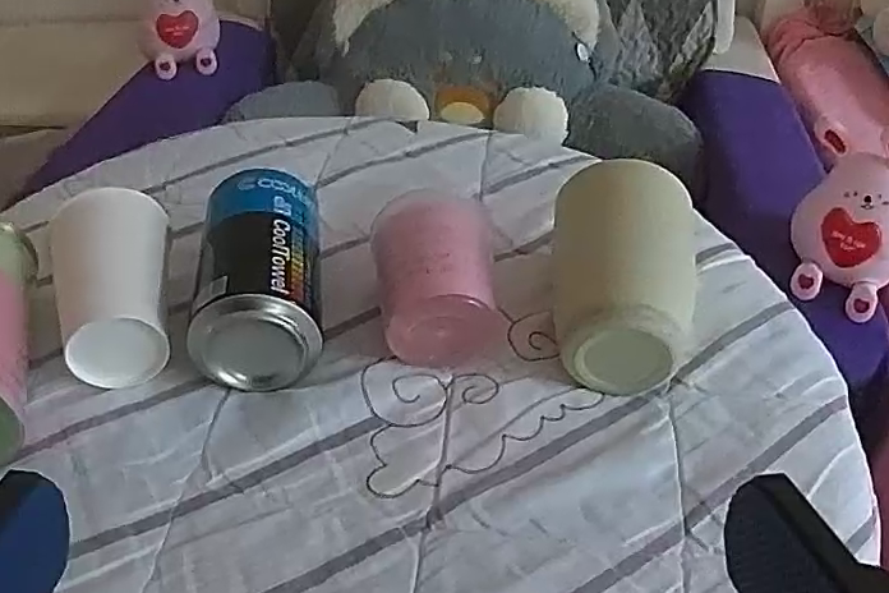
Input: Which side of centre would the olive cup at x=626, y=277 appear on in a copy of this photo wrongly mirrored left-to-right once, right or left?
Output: Left
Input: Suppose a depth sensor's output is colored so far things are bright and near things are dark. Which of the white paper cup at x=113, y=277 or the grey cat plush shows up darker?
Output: The white paper cup
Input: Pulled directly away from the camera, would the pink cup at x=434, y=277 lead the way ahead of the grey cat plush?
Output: No
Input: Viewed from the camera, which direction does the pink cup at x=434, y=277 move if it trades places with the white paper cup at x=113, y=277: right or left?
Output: Left
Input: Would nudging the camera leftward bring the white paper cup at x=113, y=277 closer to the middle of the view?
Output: Yes
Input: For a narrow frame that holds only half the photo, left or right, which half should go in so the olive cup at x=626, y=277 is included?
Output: Right
